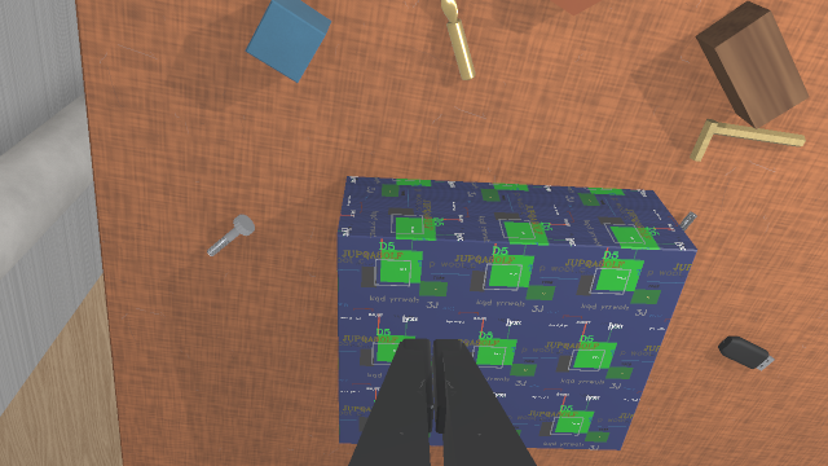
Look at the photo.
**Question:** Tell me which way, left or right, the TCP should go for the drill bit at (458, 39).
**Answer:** Right, I think.

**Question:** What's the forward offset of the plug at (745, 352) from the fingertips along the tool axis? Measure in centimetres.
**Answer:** 22.5 centimetres ahead.

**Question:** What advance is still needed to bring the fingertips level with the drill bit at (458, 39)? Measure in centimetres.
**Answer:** 22.0 centimetres along the approach axis.

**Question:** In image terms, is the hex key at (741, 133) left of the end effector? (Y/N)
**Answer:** N.

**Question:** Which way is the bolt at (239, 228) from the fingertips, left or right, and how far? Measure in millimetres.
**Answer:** Approximately 117 millimetres left.

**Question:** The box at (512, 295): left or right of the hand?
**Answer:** Easy: right.

